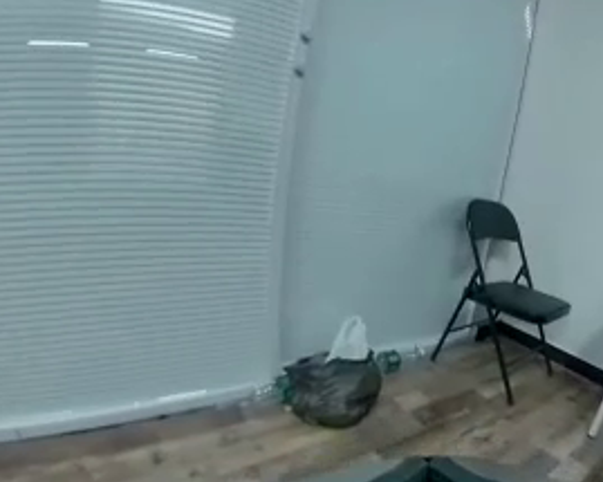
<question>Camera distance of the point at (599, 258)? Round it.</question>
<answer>4 feet</answer>
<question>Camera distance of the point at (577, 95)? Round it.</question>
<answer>4 feet</answer>
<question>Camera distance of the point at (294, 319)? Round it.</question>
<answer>4 feet</answer>
